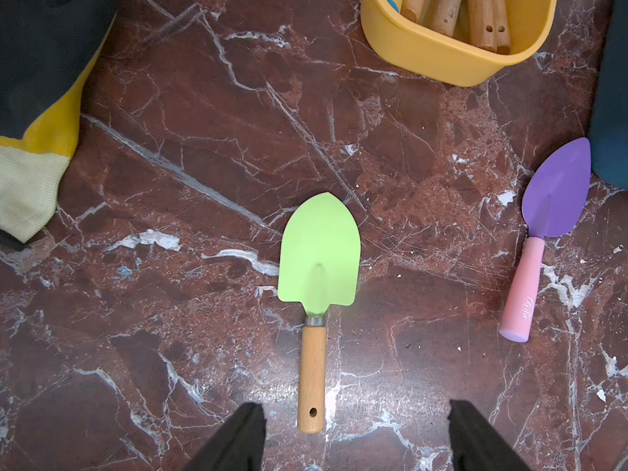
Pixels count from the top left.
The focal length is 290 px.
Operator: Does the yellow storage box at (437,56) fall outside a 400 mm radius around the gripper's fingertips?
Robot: No.
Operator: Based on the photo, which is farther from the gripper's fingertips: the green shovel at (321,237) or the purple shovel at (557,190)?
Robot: The purple shovel.
